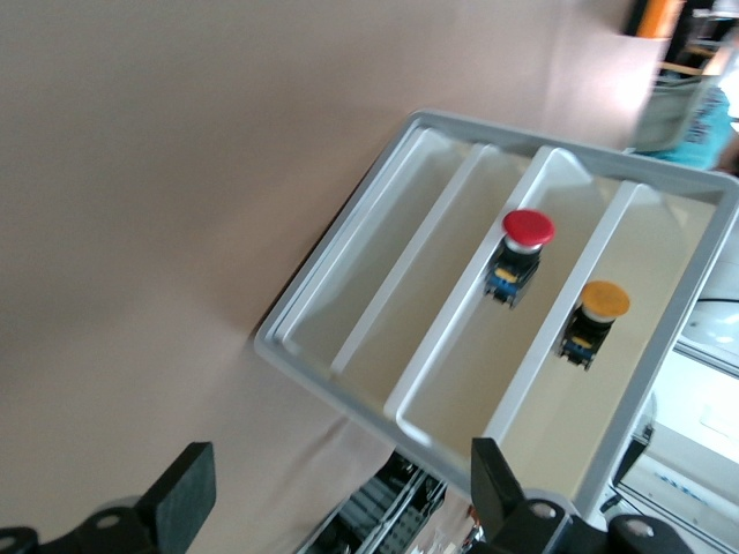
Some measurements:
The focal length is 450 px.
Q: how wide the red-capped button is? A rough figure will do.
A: Roughly 4 cm
